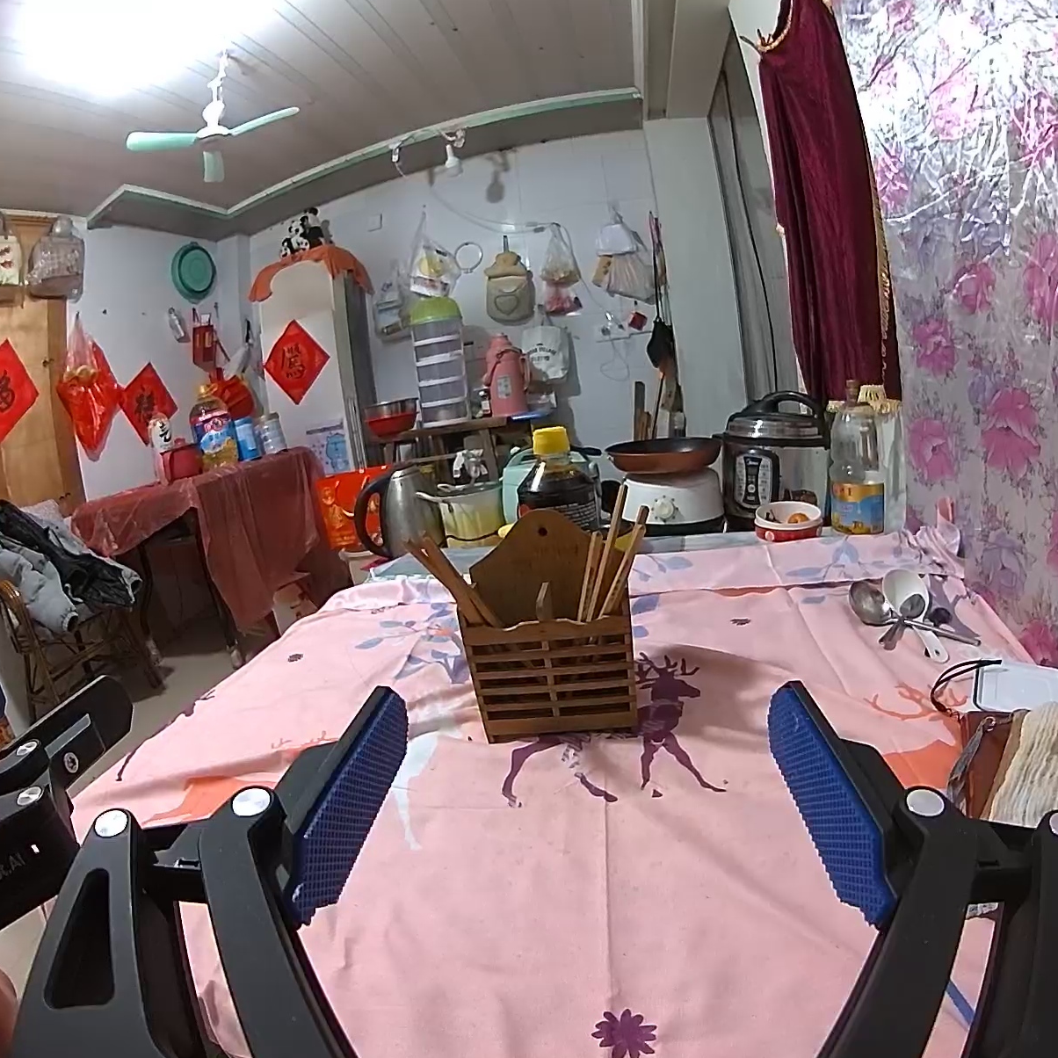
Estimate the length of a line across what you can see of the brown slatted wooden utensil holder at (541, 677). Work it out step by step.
Physical size ≈ 20.1 cm
Edge pixels: (535, 511), (555, 732)
Apparent size = √((555 - 535)² + (732 - 511)²) = 222 px
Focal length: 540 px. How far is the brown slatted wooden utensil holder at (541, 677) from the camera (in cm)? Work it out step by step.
Depth = focal length × physical size / apparent size = 540 × 20.1 / 222 = 48.9 cm
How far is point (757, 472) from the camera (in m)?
1.055
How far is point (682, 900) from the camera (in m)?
0.280
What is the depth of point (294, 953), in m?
0.043
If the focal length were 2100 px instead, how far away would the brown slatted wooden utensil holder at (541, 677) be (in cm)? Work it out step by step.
Depth = focal length × physical size / apparent size = 2100 × 20.1 / 222 = 190.1 cm
